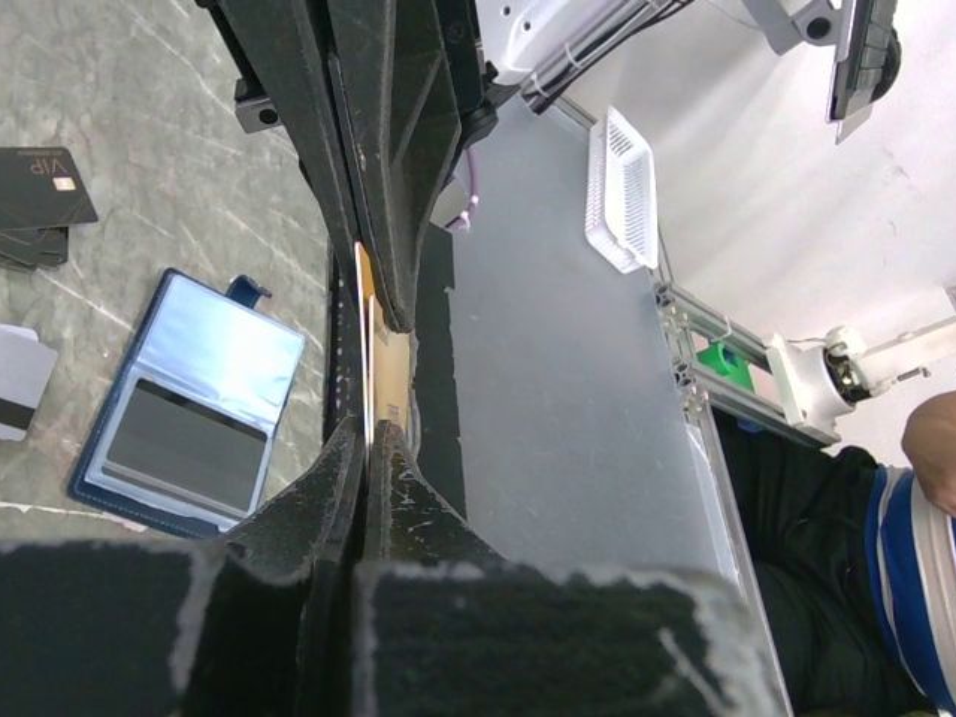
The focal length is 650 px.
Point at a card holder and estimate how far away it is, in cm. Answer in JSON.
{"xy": [181, 439], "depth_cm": 36.9}
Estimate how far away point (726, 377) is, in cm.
88.3
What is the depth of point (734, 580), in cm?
71.1
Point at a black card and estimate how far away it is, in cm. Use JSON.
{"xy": [0, 187], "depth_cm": 36.1}
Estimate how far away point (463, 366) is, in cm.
56.4
